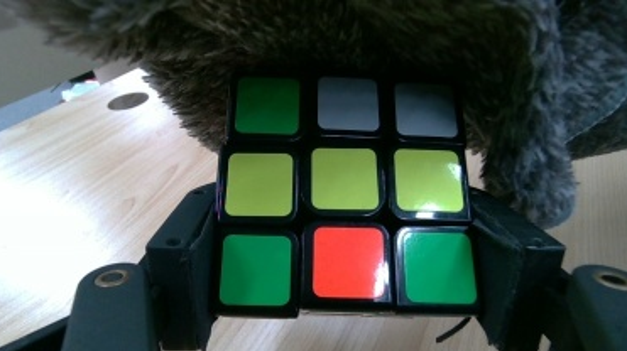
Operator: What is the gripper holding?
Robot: A puzzle cube
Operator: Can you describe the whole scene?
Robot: A puzzle cube with green, yellow, red and grey squares facing the camera sits between the dark jaws of a gripper. Dark, furry material fills much of the top of the view. Behind it is a light wood-grain surface with a round dark spot near the left side.
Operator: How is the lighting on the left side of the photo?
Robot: It is bright there, with a washed-out glare on the pale wooden surface.
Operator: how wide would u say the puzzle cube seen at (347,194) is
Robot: Looks like 5.8cm.
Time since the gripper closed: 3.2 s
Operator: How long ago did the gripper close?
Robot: The gripper closed 3.2 seconds ago.
